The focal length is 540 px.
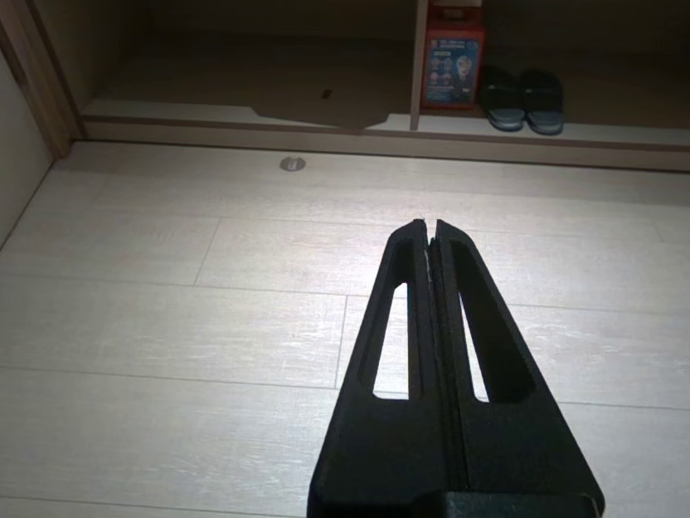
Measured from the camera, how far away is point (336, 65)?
57.36 inches

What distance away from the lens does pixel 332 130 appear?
4.128 feet

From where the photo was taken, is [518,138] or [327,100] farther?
[327,100]

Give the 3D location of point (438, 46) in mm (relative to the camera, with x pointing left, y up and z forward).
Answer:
(-211, 477, 1200)

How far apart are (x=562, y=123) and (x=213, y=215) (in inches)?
31.88

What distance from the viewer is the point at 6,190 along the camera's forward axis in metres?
1.119

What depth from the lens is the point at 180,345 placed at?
3.032 ft

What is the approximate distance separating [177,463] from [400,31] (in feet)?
4.238

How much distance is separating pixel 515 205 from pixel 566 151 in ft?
0.682

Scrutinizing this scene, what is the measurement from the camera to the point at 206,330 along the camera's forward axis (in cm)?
94.4

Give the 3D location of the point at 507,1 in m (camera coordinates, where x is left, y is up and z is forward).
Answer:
(-0.450, 0.713, 1.464)

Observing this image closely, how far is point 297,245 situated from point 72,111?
2.167 ft

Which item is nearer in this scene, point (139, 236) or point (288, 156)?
point (139, 236)

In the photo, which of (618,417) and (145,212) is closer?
(618,417)

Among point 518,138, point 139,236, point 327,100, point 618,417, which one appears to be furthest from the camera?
point 327,100

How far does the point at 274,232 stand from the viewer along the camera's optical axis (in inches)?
43.69

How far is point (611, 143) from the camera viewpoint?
1.201 metres

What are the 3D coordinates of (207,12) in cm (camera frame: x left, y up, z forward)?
(39.4, 71.5, 159.3)

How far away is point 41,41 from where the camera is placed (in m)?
1.176

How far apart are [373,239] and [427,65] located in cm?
44.7

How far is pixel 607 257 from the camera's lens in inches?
40.87

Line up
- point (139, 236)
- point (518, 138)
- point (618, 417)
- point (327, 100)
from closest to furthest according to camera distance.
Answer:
point (618, 417)
point (139, 236)
point (518, 138)
point (327, 100)

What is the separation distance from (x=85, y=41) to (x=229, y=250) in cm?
66.7
